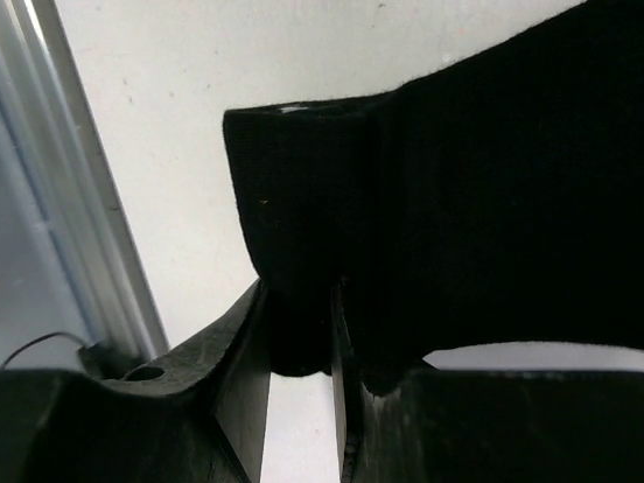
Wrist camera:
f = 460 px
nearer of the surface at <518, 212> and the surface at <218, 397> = the surface at <218, 397>
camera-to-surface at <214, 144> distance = 17.5 cm
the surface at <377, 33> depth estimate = 12.4 cm
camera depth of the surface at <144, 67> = 18.0 cm
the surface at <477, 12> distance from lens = 10.8 cm
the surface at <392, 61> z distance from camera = 12.4 cm
